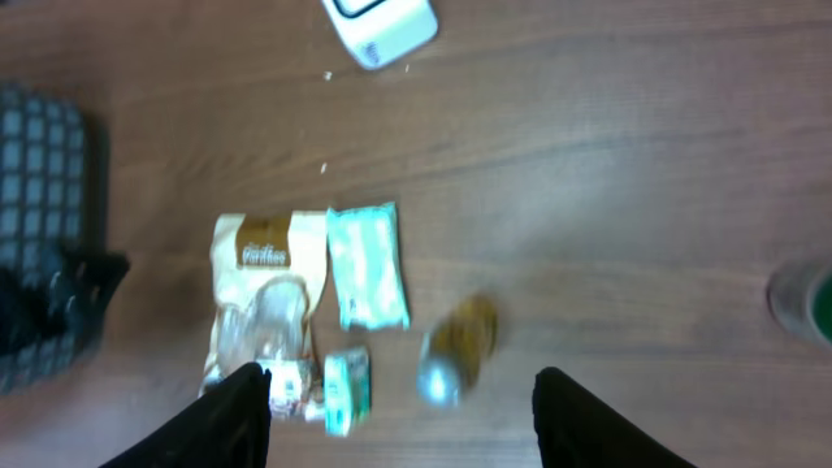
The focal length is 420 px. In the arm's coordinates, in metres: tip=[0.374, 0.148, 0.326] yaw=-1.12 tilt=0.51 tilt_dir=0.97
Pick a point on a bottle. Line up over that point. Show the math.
Bottle: at (460, 339)
Where the gripper would land: (504, 269)
Gap right in the picture ≈ -0.027 m
Gap up in the picture ≈ -0.046 m
Picture right, in the arm's axes = (cos(yaw), sin(yaw)) = (cos(-1.12), sin(-1.12)) = (0.436, -0.900)
Picture up, in the arm's axes = (-sin(yaw), cos(yaw)) = (0.900, 0.436)
Move = gap right × picture right + gap up × picture up = -0.027 × (0.436, -0.900) + (-0.046) × (0.900, 0.436) = (-0.053, 0.004) m
Target = tip + move = (0.374, 0.148) + (-0.053, 0.004) = (0.321, 0.152) m
Length of the move = √((-0.053)² + 0.004²) = 0.053 m
Lined up already (within 0.02 m)? 0.053 ≥ 0.02, so no
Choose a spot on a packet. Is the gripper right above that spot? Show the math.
Packet: at (362, 234)
Where the gripper would land: (504, 269)
Gap right in the picture ≈ -0.144 m
Gap up in the picture ≈ 0.034 m
Picture right, in the arm's axes = (cos(yaw), sin(yaw)) = (cos(-1.12), sin(-1.12)) = (0.436, -0.900)
Picture up, in the arm's axes = (-sin(yaw), cos(yaw)) = (0.900, 0.436)
Move = gap right × picture right + gap up × picture up = -0.144 × (0.436, -0.900) + 0.034 × (0.900, 0.436) = (-0.032, 0.144) m
Target = tip + move = (0.374, 0.148) + (-0.032, 0.144) = (0.342, 0.292) m
Length of the move = √((-0.032)² + 0.144²) = 0.148 m
Lined up (within 0.02 m)? 0.148 ≥ 0.02, so no
